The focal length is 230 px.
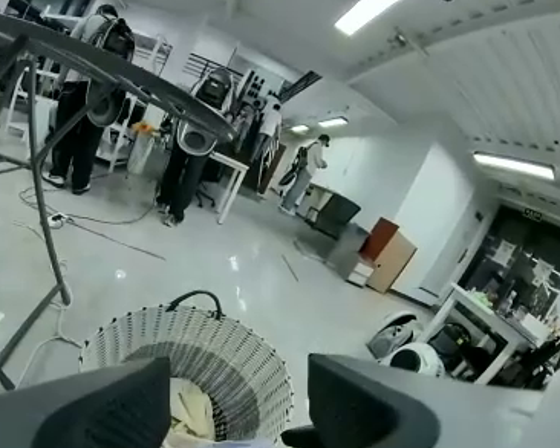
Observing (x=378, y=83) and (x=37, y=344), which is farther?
(x=378, y=83)

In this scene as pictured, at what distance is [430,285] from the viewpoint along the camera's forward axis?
4167 millimetres

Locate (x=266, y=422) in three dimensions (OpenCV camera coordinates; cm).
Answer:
(-1.3, 44.5, 41.3)

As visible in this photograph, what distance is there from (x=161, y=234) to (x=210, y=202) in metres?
1.746

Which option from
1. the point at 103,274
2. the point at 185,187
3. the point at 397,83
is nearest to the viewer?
the point at 103,274

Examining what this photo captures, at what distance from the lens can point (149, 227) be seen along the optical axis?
5.626 feet

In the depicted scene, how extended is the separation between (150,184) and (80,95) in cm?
163.3

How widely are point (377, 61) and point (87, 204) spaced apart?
12.037 feet

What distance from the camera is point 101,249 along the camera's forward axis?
3.665 ft

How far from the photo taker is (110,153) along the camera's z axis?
100.55 inches

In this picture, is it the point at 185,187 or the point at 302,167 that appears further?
the point at 302,167

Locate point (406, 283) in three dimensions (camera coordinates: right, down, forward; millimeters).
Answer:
(2277, 1017, 3886)

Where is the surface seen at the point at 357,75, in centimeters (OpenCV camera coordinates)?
(118.8, -219.0, 314.7)

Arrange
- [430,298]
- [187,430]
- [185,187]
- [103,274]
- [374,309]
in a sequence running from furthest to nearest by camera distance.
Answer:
1. [430,298]
2. [374,309]
3. [185,187]
4. [103,274]
5. [187,430]

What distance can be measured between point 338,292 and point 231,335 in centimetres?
218.4

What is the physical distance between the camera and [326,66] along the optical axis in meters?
3.371

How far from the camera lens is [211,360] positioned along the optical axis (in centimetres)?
56.6

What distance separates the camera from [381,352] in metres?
1.507

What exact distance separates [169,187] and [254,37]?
2.729 metres

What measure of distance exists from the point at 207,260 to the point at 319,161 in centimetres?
329.9

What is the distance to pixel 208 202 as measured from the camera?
3.376 m

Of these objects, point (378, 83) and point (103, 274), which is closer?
point (103, 274)

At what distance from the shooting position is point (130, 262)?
3.859ft
